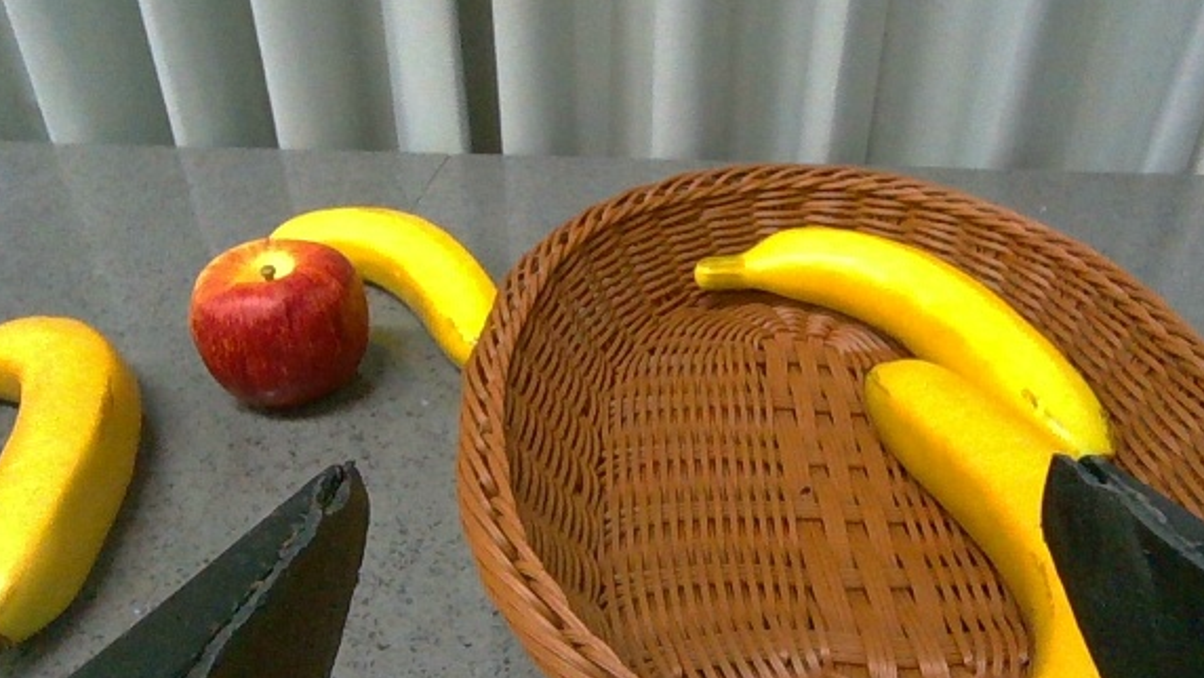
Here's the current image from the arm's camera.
how far is it the apple seen at [276, 304] to the wicker basket seen at [706, 546]
Use m. Roughly is fine. Tell me briefly.
Best guess: 0.20 m.
Quick one: is the apple seen at [276, 304] under 0.03 m wide? (Y/N)
N
